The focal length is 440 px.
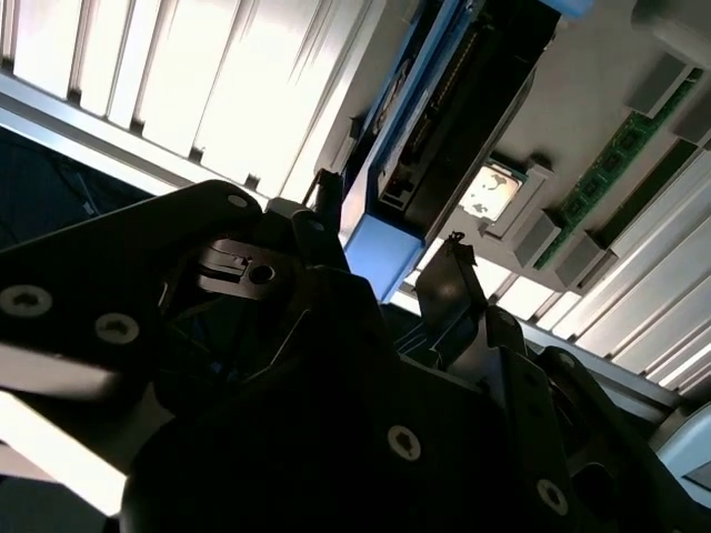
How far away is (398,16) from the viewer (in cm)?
23.5

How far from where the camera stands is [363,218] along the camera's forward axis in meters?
0.131

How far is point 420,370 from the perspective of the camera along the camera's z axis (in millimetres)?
88

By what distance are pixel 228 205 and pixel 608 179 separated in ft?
0.774

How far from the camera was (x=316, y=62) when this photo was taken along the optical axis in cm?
25.4

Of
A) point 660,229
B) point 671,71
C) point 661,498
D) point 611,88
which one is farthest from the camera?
point 660,229

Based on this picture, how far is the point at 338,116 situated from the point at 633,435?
0.734 feet

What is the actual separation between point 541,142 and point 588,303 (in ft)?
0.460

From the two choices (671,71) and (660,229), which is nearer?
(671,71)

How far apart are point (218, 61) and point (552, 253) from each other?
234 millimetres

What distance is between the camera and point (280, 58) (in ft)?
0.831

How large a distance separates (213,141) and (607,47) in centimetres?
23.7

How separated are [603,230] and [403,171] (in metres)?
0.225

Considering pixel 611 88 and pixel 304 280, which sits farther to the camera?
pixel 611 88

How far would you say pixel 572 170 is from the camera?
0.904ft

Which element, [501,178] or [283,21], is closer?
[283,21]

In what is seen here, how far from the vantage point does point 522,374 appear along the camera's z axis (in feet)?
0.305

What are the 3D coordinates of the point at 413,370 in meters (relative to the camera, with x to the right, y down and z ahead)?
(0.012, 0.021, 0.087)

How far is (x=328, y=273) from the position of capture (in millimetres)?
94

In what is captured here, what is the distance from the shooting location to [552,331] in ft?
1.149

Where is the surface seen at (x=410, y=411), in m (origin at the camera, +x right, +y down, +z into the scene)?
(0.009, 0.023, 0.070)

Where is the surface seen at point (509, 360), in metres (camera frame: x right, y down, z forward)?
(0.034, 0.021, 0.096)

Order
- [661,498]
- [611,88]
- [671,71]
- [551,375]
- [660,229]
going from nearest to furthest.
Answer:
[661,498] → [551,375] → [671,71] → [611,88] → [660,229]
